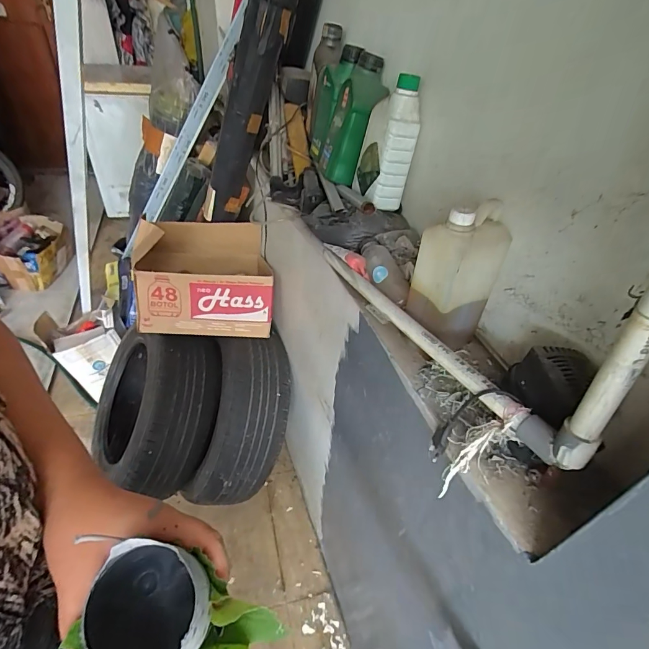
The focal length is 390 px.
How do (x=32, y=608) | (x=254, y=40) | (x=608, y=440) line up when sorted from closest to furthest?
(x=32, y=608)
(x=608, y=440)
(x=254, y=40)

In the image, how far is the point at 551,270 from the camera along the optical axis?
0.462 metres

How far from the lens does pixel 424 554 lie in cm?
58.9

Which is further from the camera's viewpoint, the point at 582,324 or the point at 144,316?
the point at 144,316

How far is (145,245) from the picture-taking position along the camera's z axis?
1067 mm

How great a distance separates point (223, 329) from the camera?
3.550 feet

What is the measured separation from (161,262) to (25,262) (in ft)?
3.401

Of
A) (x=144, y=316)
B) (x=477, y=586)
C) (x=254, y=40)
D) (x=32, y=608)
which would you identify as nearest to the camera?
(x=32, y=608)

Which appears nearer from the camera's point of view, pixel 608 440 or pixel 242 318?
pixel 608 440

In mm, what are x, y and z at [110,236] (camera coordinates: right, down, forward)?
(-1240, -511, 2244)

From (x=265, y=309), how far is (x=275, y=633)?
0.859m

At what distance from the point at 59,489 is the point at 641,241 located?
550 millimetres

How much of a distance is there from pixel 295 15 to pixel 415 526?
108.8cm

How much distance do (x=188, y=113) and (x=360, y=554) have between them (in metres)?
1.464

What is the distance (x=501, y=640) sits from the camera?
428mm

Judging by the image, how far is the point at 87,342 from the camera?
1.319 metres

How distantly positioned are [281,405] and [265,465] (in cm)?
17.0

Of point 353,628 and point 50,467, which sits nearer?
point 50,467

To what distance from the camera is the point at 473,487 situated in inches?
16.63

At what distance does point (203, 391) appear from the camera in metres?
1.067

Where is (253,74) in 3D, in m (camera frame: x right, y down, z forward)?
(-0.165, -0.581, 0.903)

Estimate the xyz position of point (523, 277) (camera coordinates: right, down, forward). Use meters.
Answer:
(0.255, -0.061, 0.496)

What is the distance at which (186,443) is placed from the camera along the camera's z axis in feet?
3.313
